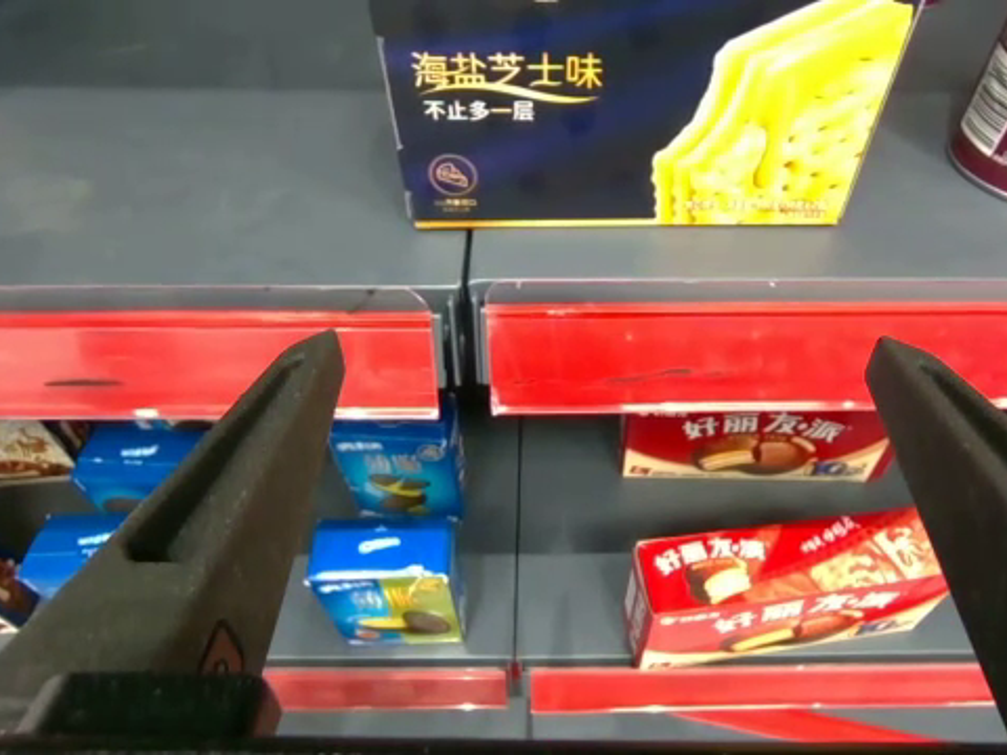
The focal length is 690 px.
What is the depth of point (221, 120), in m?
0.302
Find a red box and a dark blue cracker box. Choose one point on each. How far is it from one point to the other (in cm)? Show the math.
Red box: pixel (743, 443), depth: about 61.4 cm
Dark blue cracker box: pixel (384, 586), depth: about 47.3 cm
Offset across the image: about 29.8 cm
Depth offset = 61.4 - 47.3 = 14.1 cm
Total distance = sqrt(offset across the image^2 + depth offset^2) = sqrt(29.8^2 + 14.1^2) = 33.0 cm
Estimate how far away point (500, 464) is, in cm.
65.7
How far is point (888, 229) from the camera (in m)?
0.256
